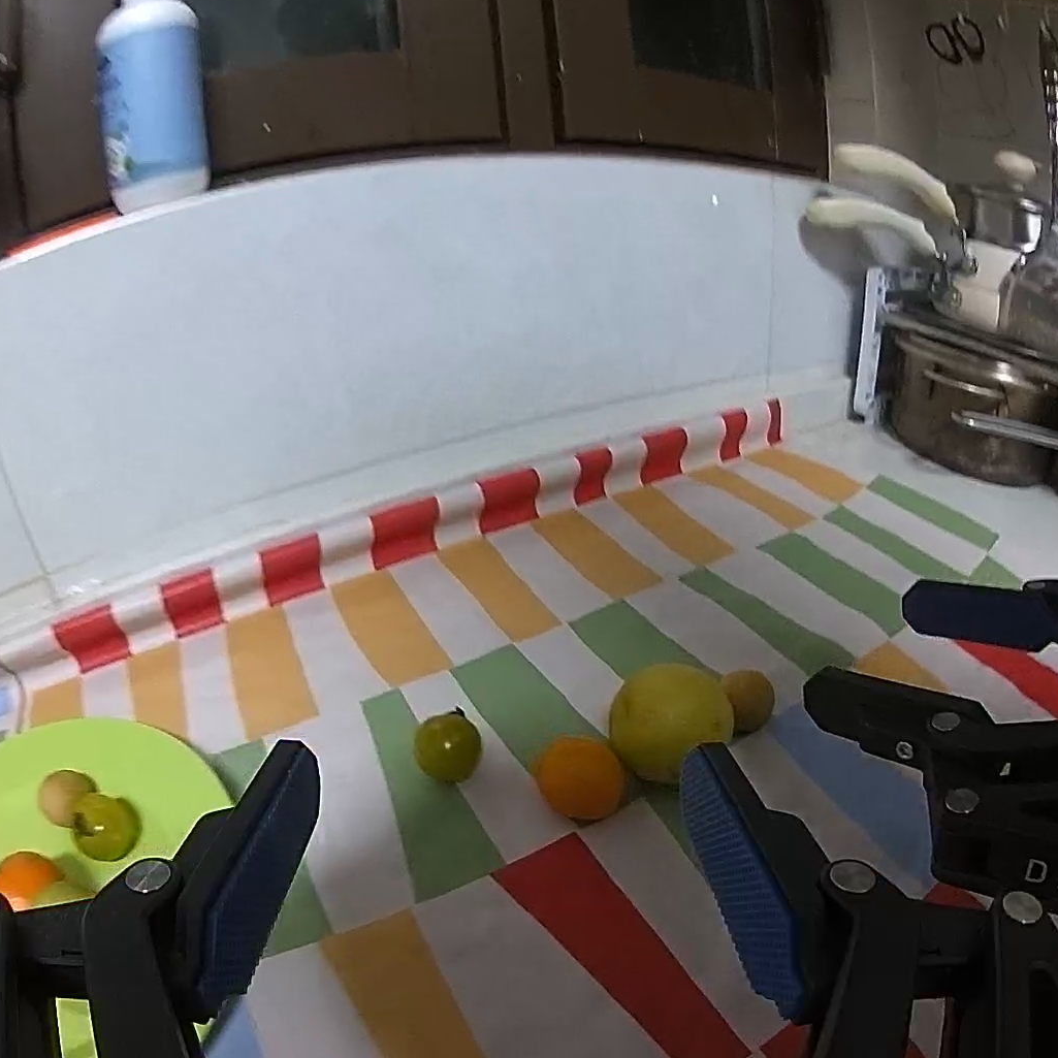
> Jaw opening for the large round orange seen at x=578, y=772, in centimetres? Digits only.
3
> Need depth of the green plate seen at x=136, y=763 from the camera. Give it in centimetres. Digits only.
25
